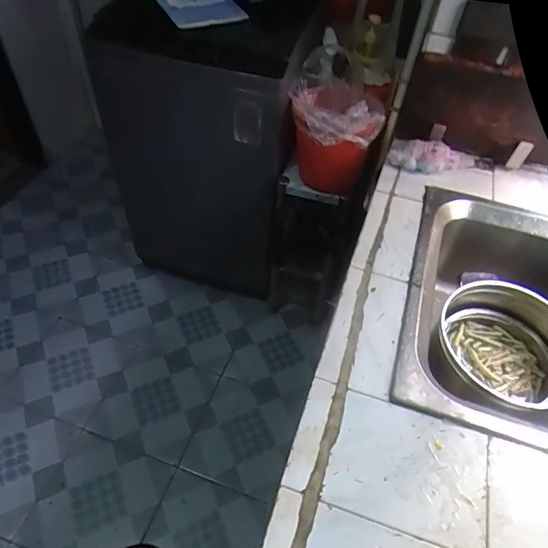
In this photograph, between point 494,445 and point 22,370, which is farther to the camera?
point 22,370

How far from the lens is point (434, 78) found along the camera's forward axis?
0.79m

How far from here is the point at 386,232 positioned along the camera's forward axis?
78.8cm

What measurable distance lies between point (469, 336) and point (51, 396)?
109.3 centimetres

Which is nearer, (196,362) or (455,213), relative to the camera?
(455,213)

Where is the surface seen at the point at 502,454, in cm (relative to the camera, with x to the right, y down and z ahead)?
(28.4, 22.4, 54.4)

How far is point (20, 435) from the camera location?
1170 millimetres

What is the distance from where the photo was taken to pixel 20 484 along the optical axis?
1.10 metres

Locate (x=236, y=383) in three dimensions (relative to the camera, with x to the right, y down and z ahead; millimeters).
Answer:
(-111, 326, 1309)

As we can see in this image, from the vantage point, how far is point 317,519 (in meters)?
0.48

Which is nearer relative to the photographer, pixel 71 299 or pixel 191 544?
pixel 191 544

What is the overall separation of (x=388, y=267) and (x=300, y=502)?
40.7 cm

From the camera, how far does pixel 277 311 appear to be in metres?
1.47

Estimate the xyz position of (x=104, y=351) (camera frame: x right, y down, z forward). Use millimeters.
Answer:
(-516, 235, 1332)

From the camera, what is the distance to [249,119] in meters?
1.15

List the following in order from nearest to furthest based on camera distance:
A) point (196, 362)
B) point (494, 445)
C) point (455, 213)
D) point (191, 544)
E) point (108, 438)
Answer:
point (494, 445) < point (455, 213) < point (191, 544) < point (108, 438) < point (196, 362)

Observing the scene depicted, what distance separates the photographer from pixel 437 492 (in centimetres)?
50.7

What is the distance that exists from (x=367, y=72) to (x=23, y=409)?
126.9 cm

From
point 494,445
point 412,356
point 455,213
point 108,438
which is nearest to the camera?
point 494,445

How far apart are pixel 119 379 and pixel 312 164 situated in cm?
83.0

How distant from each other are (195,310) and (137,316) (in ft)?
0.62

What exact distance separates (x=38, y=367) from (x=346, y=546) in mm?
1106

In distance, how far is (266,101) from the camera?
1.03 meters
